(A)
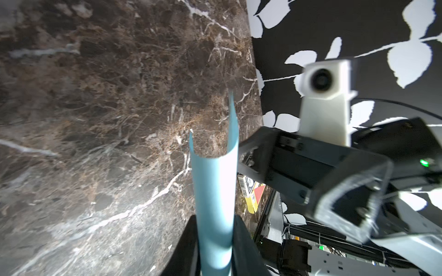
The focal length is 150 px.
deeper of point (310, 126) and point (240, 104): point (240, 104)
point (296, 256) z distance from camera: 38.7 cm
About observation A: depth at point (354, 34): 43.0 cm
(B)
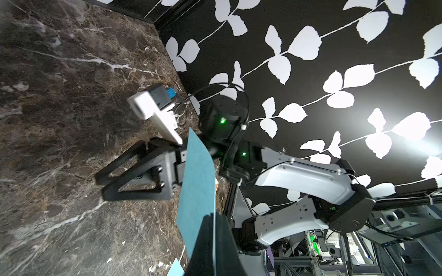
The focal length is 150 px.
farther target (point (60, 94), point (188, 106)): point (188, 106)
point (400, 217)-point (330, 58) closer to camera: point (330, 58)
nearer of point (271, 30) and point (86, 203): point (86, 203)
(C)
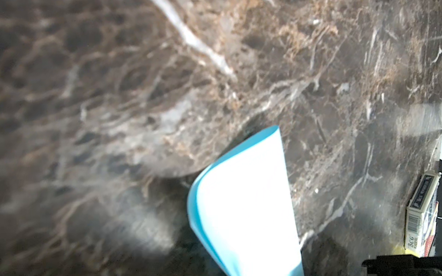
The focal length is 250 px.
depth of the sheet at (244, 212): 9.5 cm
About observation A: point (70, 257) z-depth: 13.5 cm
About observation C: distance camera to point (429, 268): 11.9 cm
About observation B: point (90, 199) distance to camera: 25.4 cm
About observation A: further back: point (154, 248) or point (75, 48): point (154, 248)
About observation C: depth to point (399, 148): 24.0 cm
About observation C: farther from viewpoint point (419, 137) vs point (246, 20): point (419, 137)
